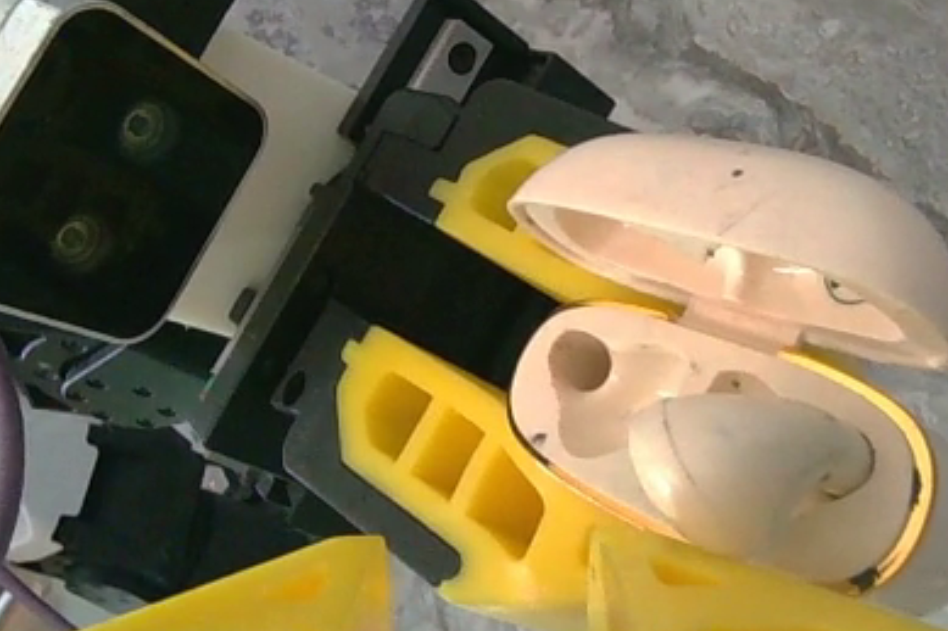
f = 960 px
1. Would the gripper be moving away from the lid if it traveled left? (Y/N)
Y
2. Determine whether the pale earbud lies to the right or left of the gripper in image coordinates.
right
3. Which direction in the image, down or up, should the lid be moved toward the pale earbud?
down
